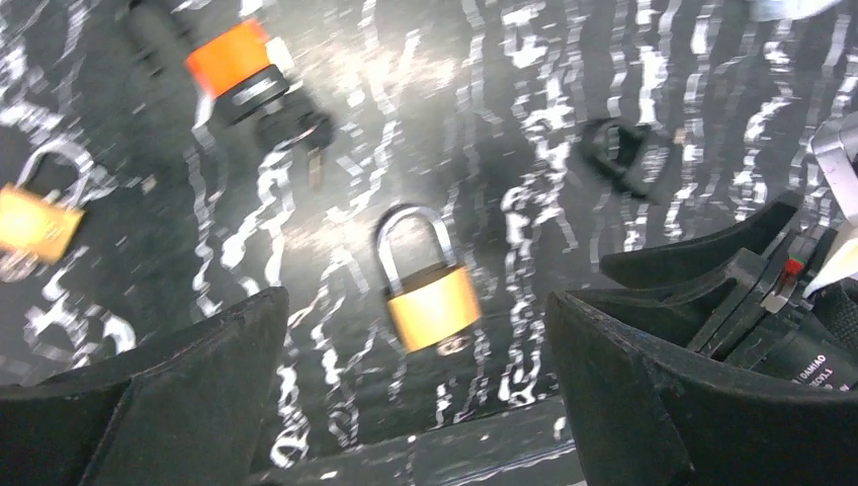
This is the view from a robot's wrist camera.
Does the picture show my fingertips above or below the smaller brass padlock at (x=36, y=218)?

The fingertips appear below the smaller brass padlock at (x=36, y=218) in the picture.

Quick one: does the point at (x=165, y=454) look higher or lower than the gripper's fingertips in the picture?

The point at (x=165, y=454) is lower in the picture.

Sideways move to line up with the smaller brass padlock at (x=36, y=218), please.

Something like 209 millimetres left.

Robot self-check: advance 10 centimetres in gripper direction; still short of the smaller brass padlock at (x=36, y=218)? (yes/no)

No.

